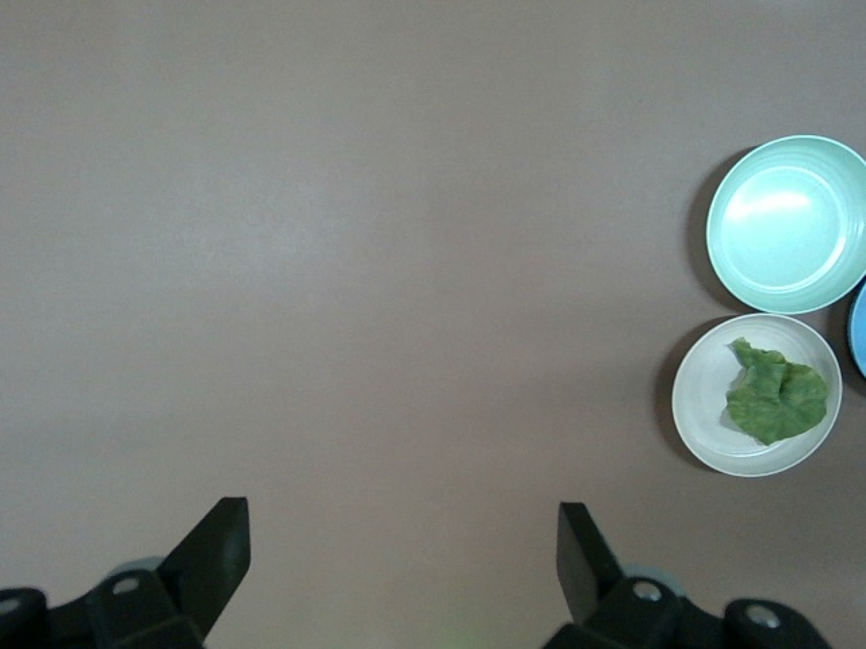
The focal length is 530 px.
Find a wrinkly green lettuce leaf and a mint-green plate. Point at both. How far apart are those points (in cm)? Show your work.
Wrinkly green lettuce leaf: pixel (777, 402), depth ≈ 61.0 cm
Mint-green plate: pixel (786, 222), depth ≈ 59.9 cm
Offset in the image plane ≈ 20.9 cm
Depth offset = 61.0 − 59.9 = 1.1 cm
Distance = √(offset in the image plane² + depth offset²) = √(20.9² + 1.1²) = 20.9 cm
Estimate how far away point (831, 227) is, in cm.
59.8
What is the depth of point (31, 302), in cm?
62.7
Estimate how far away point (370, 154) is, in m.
0.601
